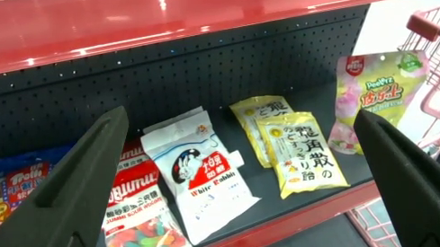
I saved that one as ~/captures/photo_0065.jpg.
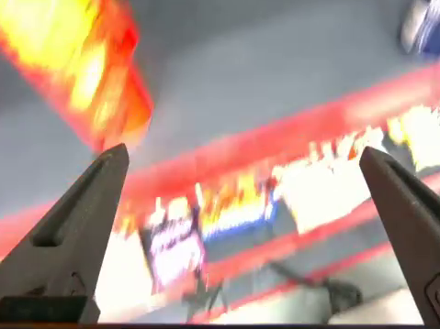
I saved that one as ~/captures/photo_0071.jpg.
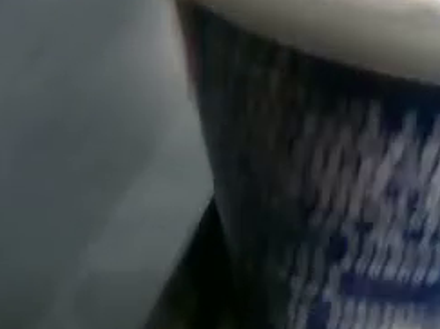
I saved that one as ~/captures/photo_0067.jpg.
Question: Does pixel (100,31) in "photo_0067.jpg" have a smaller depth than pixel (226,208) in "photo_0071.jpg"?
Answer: Yes.

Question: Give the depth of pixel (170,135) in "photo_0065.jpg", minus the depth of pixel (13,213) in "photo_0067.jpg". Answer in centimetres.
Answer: 26.3

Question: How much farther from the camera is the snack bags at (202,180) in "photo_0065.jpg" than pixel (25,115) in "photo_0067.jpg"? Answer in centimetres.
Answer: 16.7

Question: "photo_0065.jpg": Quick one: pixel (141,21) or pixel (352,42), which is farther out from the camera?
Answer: pixel (352,42)

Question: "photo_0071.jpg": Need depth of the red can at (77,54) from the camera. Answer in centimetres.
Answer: 21.4

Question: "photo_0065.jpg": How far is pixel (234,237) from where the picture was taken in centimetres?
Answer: 49.2

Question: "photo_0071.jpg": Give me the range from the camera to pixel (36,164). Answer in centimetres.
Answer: 29.3

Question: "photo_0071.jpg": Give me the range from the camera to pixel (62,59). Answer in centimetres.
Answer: 21.1

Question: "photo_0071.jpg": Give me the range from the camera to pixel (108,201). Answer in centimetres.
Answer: 10.4

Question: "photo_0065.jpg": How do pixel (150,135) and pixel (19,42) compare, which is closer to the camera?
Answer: pixel (19,42)

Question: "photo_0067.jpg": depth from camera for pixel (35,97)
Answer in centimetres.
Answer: 36.1

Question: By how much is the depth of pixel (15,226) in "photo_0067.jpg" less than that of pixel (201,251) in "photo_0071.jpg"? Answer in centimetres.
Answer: 33.0

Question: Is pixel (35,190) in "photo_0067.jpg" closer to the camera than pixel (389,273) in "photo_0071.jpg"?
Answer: Yes.

